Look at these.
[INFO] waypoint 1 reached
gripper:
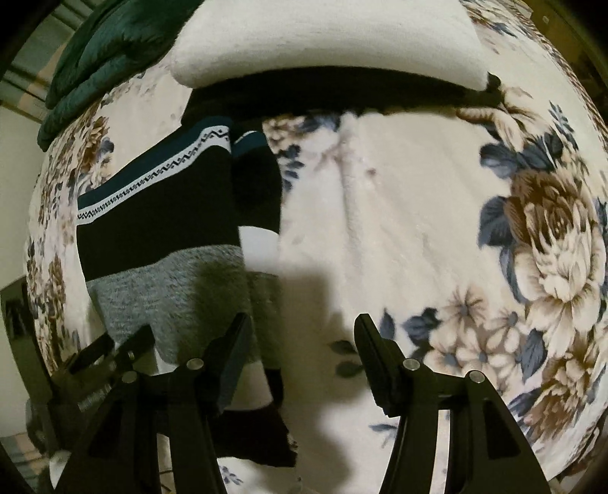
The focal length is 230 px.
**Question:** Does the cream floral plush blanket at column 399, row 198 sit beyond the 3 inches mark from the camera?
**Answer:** Yes.

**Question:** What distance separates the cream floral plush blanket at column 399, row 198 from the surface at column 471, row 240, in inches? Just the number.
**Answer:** 2.8

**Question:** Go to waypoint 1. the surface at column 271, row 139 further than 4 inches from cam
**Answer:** Yes.

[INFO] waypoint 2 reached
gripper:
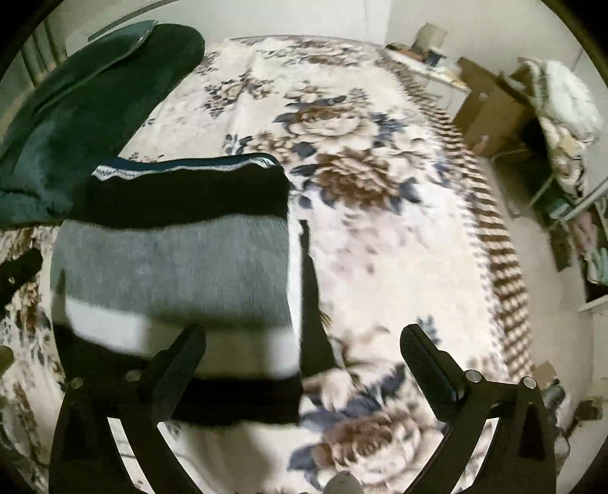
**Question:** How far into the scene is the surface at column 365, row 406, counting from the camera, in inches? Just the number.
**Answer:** 8.1

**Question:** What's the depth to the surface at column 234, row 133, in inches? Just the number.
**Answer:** 14.0

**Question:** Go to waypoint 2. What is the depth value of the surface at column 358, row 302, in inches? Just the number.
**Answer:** 9.8

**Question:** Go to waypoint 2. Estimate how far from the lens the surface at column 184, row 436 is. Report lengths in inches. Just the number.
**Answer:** 7.0

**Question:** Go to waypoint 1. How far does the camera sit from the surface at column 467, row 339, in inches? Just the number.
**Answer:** 5.7

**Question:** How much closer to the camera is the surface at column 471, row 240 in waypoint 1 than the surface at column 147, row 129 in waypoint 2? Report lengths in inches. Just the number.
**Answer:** 8.8

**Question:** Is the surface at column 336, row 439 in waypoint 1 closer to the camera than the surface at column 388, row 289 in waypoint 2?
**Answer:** Yes.

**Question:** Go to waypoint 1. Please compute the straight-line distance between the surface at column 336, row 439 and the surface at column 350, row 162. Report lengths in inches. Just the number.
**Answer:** 9.5

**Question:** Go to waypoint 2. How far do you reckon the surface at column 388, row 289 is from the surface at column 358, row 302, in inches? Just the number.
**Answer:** 1.6

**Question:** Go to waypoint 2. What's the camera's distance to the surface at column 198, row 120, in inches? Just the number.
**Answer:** 15.1

